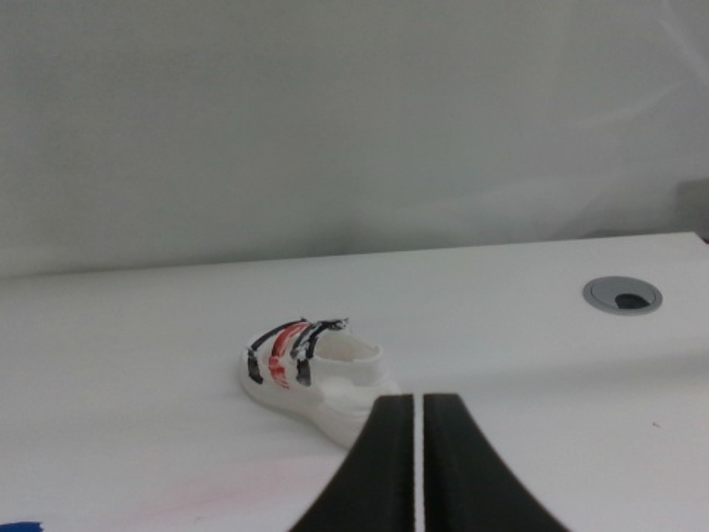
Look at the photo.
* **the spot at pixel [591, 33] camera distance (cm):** 55.1
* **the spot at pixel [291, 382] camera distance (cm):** 40.3
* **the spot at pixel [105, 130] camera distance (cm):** 54.3
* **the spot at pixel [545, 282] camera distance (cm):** 53.6
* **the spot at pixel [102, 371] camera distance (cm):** 46.3
